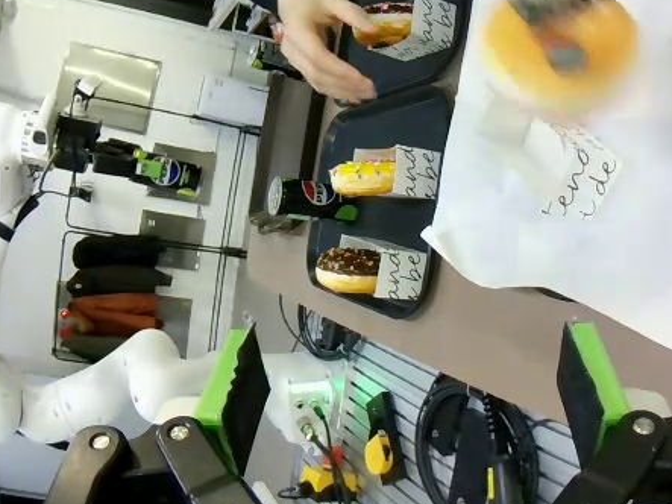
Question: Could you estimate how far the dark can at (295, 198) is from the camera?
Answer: 26.8 inches

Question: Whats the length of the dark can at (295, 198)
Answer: 4.7 inches

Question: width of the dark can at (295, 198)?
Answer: 1.9 inches

